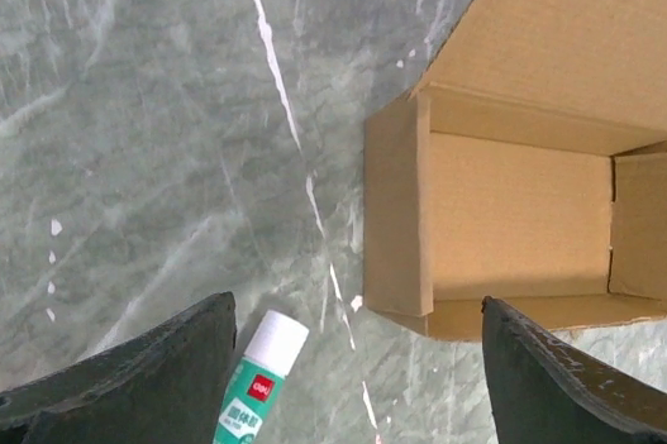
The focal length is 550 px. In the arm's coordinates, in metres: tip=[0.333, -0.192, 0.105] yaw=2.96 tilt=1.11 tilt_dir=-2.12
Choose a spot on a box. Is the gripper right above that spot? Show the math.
Box: pixel (635, 39)
Spot straight below the gripper: (233, 302)
Offset right in the image: about 0.116 m
Offset up in the image: about 0.104 m
Image right, in the arm's axes = (cos(yaw), sin(yaw)) = (cos(2.96), sin(2.96)) = (-0.984, 0.181)
Image up, in the arm's axes = (-sin(yaw), cos(yaw)) = (-0.181, -0.984)
Move = offset right * image right + offset up * image up = 0.116 * (-0.984, 0.181) + 0.104 * (-0.181, -0.984) = (-0.133, -0.081) m
Goal = tip + move = (0.333, -0.192) + (-0.133, -0.081) = (0.200, -0.273) m
Length of the move = sqrt((-0.133)^2 + (-0.081)^2) = 0.156 m
Lined up (within 0.02 m)? 0.156 >= 0.02, so no
